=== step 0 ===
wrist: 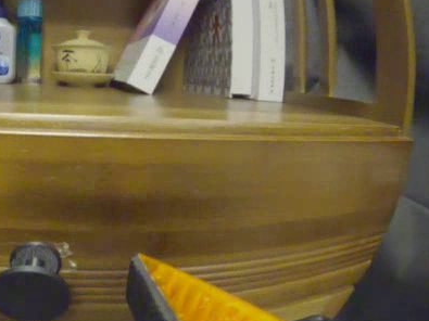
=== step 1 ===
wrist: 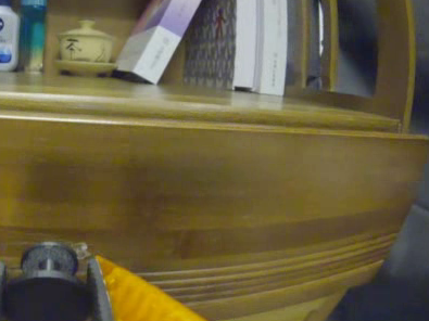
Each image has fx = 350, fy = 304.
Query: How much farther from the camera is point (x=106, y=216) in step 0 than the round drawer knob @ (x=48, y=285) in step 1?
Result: 2.5 inches.
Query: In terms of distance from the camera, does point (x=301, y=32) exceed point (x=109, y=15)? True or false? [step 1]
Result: False.
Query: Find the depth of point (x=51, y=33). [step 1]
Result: 17.2 inches.
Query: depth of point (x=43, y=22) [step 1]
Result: 15.9 inches.
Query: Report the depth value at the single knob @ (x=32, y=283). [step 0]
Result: 5.4 inches.
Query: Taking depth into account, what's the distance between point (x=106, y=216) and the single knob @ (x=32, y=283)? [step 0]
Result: 2.3 inches.
